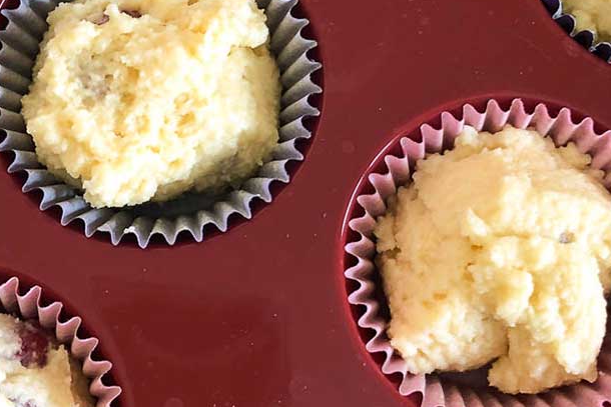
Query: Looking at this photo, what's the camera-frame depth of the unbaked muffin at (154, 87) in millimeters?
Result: 342
